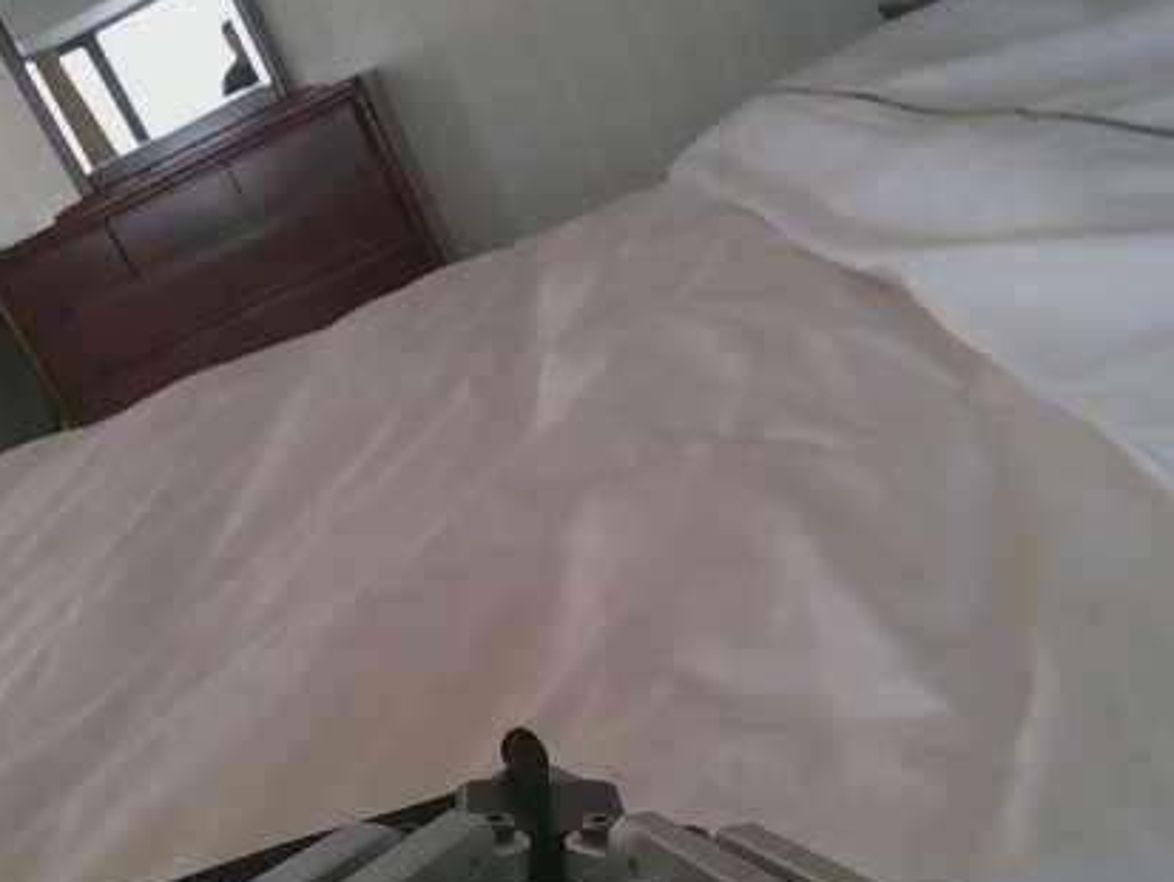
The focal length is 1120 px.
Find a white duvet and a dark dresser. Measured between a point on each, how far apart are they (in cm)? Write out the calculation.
White duvet: pixel (666, 490), depth ≈ 60.1 cm
Dark dresser: pixel (248, 243), depth ≈ 275.0 cm
Difference across the image ≈ 97.9 cm
Depth difference = 275.0 - 60.1 = 214.9 cm
Distance = √(difference across the image² + depth difference²) = √(97.9² + 214.9²) = 236.1 cm
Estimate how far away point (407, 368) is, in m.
1.02
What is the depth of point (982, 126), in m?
0.67
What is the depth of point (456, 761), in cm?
48.2
